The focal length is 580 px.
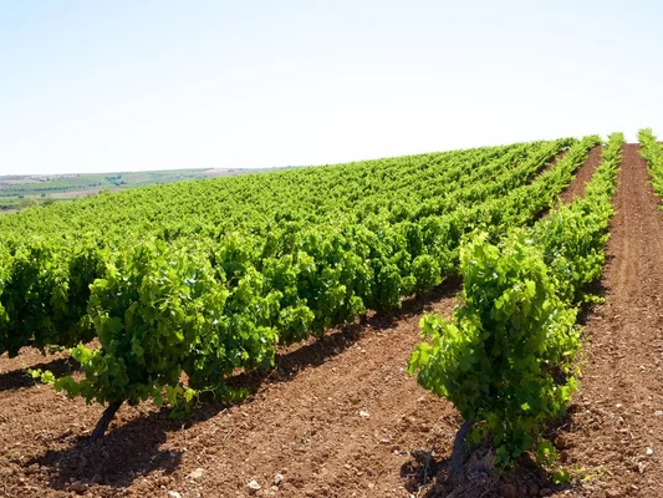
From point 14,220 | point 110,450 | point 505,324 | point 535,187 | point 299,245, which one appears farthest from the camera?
point 14,220

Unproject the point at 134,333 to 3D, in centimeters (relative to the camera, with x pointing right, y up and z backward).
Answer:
(-239, -102, -709)

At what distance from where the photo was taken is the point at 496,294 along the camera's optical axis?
596 centimetres

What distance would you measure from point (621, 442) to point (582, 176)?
123 feet

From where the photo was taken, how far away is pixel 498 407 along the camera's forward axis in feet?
19.7

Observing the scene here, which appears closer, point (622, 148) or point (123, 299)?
point (123, 299)

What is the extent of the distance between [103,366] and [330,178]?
4468 centimetres

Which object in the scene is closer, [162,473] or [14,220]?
[162,473]

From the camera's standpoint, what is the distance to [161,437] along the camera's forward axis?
7424 millimetres

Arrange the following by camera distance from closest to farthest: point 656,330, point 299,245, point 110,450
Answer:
point 110,450, point 656,330, point 299,245

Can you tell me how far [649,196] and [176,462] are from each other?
30871 mm

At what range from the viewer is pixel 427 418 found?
755 cm

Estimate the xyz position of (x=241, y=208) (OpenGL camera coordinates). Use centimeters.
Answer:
(-590, 266, -3835)

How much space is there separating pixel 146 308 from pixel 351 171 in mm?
47401

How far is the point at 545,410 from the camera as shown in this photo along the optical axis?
231 inches

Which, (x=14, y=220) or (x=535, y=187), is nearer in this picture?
(x=535, y=187)

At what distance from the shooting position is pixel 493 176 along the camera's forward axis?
41925 mm

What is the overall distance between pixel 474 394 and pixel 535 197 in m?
25.9

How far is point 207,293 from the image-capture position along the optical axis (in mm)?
7803

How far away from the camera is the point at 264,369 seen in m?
9.40

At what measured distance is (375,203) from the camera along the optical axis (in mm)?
33091

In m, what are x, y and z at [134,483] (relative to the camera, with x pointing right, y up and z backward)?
(-2.11, -2.51, -6.24)

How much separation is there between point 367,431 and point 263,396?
2027 millimetres
